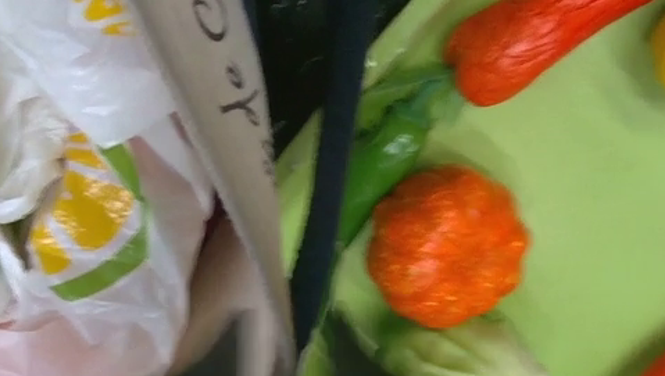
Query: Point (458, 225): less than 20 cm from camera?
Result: no
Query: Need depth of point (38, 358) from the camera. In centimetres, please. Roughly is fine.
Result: Point (38, 358) sits about 17 cm away.
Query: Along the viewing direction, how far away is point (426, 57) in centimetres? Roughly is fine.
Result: Depth: 30 cm.
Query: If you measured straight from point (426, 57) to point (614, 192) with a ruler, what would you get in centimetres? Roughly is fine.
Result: The distance is about 12 cm.
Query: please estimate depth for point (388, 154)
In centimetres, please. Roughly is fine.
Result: The depth is 30 cm.
